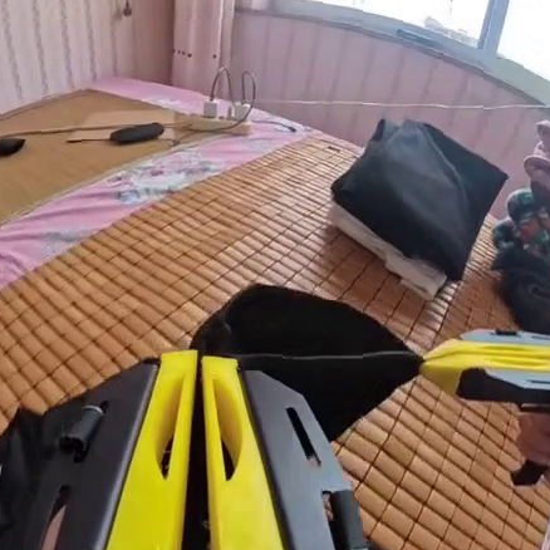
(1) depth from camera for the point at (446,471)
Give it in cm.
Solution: 37.8 cm.
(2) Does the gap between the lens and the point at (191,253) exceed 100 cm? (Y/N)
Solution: N.
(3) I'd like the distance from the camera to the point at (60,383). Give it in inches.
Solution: 14.2 in.
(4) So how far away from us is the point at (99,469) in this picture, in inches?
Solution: 2.5 in.
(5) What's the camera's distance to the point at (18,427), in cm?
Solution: 29.2 cm.
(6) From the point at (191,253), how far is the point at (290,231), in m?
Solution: 0.204 m.
